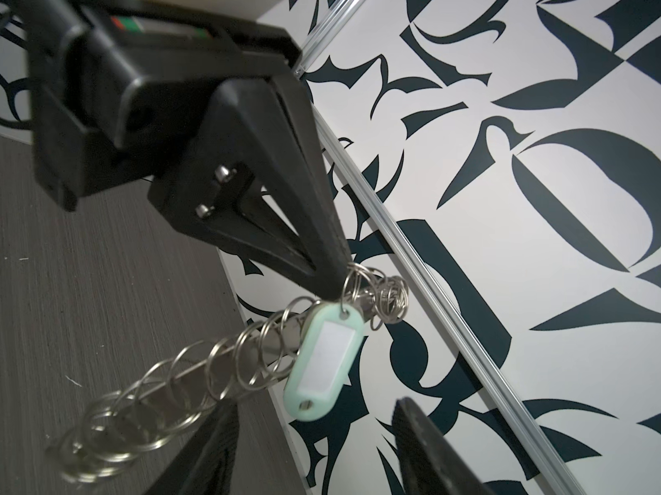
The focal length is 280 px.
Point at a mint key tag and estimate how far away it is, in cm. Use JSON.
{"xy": [304, 390], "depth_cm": 11.2}
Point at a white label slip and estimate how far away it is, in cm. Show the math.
Pixel: (328, 350)
Opposite edges: (312, 395), (341, 324)
Span in the image = √((341 - 312)² + (395 - 324)²) = 77 px
Real span ≈ 3.0 cm
Depth = focal length × real span / span in the image = 280 × 3.0 / 77 = 10.9 cm
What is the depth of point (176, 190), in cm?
10.9
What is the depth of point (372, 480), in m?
0.524
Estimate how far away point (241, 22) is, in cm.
10.7
